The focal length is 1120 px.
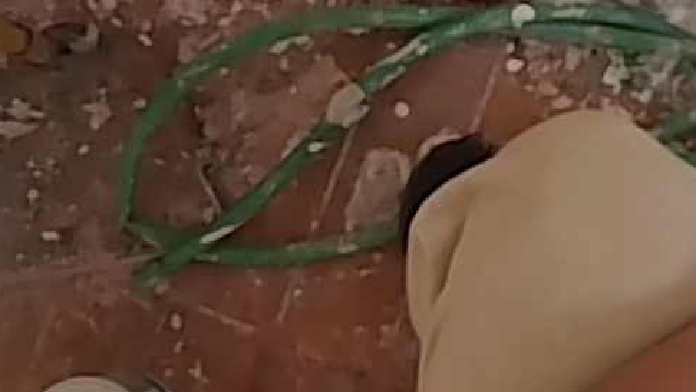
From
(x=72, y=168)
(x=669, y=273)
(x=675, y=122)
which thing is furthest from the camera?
(x=72, y=168)

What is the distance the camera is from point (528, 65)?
996 mm

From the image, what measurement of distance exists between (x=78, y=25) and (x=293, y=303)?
328mm

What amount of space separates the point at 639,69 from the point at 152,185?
0.439 metres

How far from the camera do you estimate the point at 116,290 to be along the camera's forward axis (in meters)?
1.032

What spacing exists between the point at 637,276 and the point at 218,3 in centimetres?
64.0

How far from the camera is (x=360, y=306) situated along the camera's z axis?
100.4cm

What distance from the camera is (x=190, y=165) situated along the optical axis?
3.328 ft

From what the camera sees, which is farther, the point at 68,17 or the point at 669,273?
the point at 68,17

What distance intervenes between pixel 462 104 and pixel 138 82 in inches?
11.69

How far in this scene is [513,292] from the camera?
493 millimetres

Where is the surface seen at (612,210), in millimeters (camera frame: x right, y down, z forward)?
(115, 6, 490)

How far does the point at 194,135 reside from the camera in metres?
1.023

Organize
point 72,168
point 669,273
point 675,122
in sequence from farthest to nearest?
point 72,168
point 675,122
point 669,273

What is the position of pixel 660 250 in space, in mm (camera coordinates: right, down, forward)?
(136, 24, 486)

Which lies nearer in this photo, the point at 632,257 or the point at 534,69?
the point at 632,257

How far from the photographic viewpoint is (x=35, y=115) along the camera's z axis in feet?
3.471

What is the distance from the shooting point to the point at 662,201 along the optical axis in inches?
19.34

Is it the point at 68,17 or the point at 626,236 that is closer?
the point at 626,236

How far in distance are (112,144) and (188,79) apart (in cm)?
13.1

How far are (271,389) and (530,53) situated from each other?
0.378m

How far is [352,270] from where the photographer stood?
3.301 feet

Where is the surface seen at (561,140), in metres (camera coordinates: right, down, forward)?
(0.095, -0.025, 0.501)
